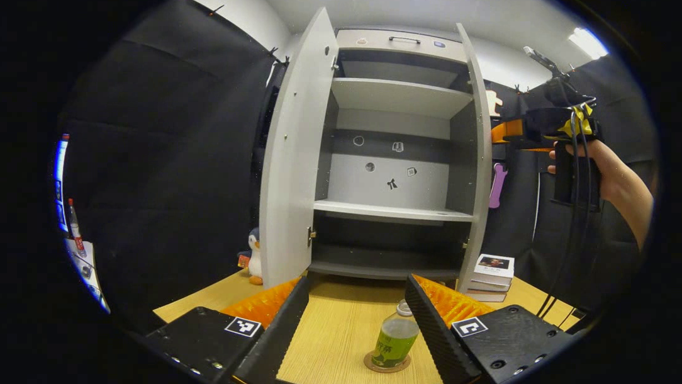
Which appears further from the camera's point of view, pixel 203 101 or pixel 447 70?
pixel 203 101

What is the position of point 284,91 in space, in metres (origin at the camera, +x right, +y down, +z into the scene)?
(-0.095, -0.183, 0.279)

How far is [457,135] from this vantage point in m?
0.613

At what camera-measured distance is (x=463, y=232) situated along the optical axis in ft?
1.616

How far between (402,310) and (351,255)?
421 millimetres

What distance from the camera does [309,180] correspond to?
0.464m

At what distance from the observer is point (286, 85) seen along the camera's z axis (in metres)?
0.280

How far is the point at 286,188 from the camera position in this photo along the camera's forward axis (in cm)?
34.1

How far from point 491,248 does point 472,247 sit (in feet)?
2.367

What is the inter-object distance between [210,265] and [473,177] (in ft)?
3.811

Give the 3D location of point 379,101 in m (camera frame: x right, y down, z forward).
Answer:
(0.133, -0.372, 0.647)

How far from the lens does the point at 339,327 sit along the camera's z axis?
0.384 m

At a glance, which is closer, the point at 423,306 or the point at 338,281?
the point at 423,306

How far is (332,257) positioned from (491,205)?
886 millimetres

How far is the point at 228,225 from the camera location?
0.916 metres

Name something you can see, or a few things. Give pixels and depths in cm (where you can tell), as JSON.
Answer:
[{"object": "bottle", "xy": [395, 342]}, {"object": "cabinet", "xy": [391, 149], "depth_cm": 73.4}, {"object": "penguin toy", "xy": [252, 257], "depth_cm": 61.9}, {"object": "round coaster", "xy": [370, 364]}, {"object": "wooden tabletop", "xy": [334, 332], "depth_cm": 36.1}]

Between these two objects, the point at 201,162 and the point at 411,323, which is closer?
the point at 411,323

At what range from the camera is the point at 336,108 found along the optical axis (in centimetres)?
71.0
